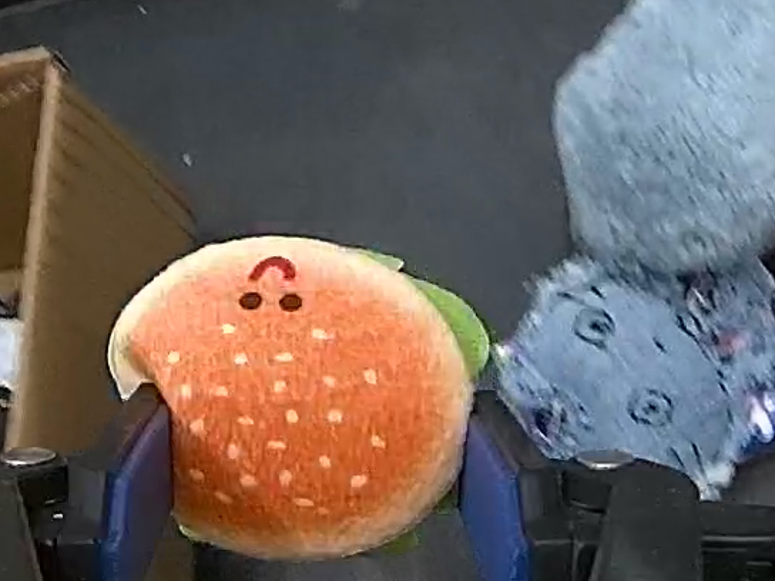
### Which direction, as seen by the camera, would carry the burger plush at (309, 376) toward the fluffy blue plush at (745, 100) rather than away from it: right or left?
right

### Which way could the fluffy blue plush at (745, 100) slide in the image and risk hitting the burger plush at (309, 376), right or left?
left

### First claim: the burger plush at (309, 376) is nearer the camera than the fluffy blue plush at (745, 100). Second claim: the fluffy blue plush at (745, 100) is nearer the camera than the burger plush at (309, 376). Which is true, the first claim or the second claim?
the first claim

